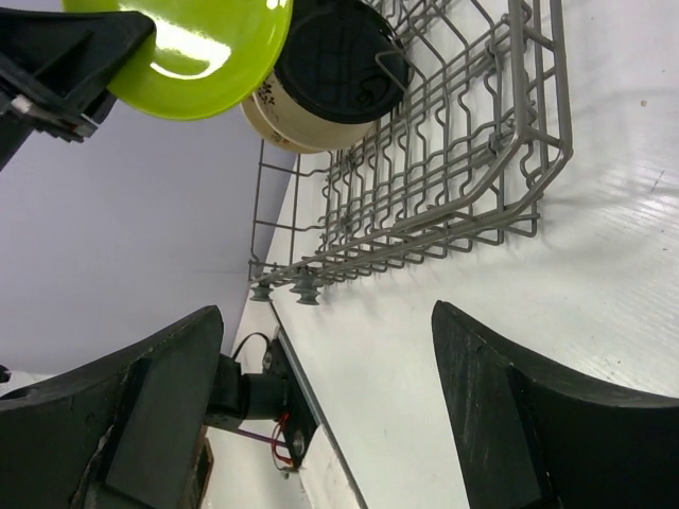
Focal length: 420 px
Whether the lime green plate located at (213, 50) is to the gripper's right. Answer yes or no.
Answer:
No
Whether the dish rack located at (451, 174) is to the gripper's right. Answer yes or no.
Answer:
Yes
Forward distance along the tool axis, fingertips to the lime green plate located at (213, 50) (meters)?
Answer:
0.202
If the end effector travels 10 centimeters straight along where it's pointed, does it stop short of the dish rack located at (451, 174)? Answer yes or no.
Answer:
Yes
